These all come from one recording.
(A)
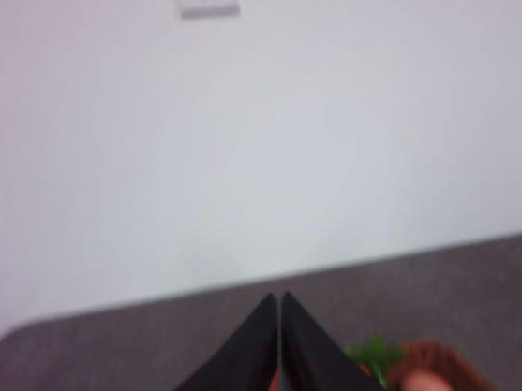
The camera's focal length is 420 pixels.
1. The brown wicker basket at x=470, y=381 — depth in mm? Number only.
446
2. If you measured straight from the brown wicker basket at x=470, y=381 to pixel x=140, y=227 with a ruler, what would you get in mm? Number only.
533
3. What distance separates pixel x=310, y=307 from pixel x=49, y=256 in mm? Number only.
436
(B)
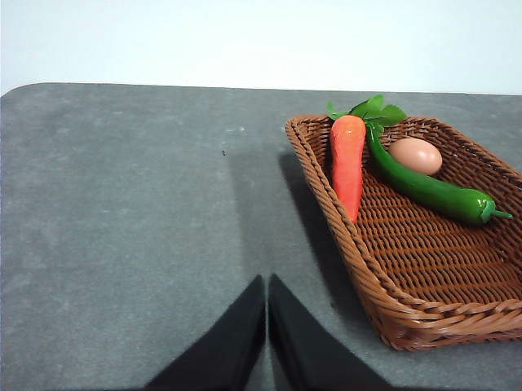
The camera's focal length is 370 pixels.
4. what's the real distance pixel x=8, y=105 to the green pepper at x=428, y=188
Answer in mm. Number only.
606
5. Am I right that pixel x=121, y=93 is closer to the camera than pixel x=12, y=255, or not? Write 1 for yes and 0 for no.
0
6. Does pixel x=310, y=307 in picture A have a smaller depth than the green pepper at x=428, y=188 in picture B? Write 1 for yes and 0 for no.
0
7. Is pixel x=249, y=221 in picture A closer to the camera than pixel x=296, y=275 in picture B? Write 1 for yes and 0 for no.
0
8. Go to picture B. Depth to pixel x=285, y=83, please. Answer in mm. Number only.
729
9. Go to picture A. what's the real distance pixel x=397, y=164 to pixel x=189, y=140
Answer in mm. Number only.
382
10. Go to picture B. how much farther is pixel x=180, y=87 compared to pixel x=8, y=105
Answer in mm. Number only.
136
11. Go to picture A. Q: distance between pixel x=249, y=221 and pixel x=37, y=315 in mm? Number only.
392
